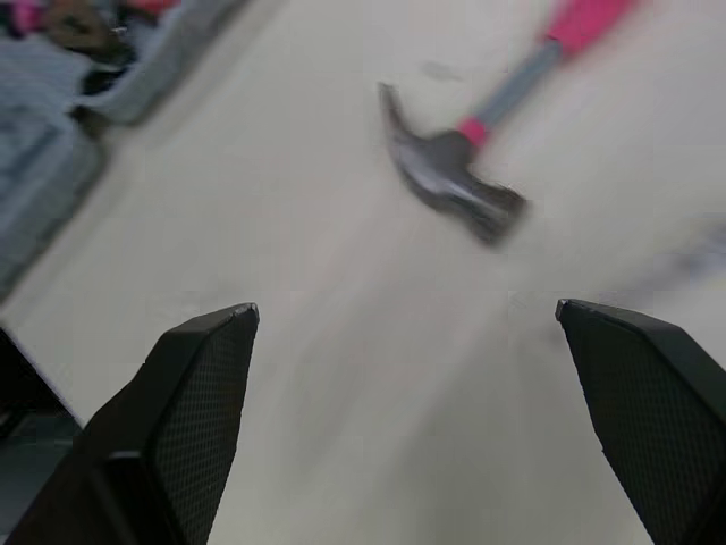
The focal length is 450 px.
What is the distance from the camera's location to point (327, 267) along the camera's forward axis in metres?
0.162

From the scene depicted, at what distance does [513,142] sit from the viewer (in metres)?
0.157

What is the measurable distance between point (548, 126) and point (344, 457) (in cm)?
12.9

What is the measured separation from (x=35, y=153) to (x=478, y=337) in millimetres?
204

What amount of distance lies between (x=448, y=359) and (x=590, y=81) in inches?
4.30

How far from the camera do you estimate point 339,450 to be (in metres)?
0.137

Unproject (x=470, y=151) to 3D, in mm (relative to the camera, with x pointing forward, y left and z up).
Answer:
(155, -36, 41)

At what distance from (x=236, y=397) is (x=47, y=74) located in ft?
0.720

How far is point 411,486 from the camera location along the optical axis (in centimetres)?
12.7

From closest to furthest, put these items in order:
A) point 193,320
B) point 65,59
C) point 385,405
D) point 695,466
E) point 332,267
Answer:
point 695,466 → point 193,320 → point 385,405 → point 332,267 → point 65,59

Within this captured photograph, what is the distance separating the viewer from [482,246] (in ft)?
0.491

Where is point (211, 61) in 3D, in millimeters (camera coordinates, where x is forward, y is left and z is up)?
(205, 71, 96)

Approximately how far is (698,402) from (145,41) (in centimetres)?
25.3

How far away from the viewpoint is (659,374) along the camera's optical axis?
6.9 cm

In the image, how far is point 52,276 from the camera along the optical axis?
0.613 feet

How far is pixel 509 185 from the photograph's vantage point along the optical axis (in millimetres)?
153

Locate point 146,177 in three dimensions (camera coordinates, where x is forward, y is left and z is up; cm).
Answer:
(19.1, 9.4, 4.0)

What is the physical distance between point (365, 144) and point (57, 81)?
0.518 ft

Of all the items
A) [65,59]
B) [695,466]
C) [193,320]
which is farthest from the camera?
[65,59]

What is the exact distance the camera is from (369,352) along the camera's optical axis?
0.148 metres

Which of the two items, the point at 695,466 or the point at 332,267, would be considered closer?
the point at 695,466

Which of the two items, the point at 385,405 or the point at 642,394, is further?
the point at 385,405

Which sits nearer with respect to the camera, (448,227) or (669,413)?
(669,413)
